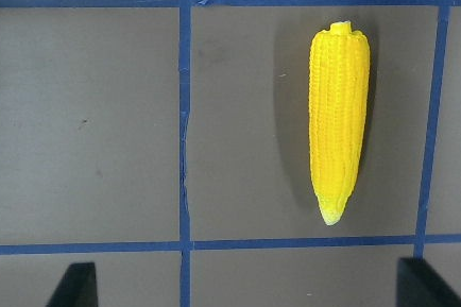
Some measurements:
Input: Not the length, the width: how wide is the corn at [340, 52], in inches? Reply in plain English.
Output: A gripper closing on the corn at [340, 52] needs an opening of about 1.8 inches.
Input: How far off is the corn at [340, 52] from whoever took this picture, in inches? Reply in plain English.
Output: The estimated depth of the corn at [340, 52] from the camera is 16.1 inches.
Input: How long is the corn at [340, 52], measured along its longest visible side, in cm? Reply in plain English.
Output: At its longest, the corn at [340, 52] measures roughly 18.2 centimetres.
